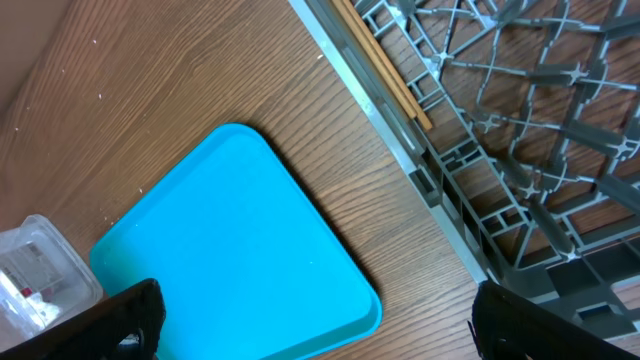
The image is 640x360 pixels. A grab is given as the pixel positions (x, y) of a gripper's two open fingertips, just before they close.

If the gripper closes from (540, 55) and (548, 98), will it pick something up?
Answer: Yes

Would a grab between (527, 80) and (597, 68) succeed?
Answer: No

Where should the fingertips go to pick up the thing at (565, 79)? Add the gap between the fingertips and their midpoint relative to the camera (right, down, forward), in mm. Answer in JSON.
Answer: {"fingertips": [[545, 98], [549, 51]], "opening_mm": 35, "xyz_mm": [184, -83, 257]}

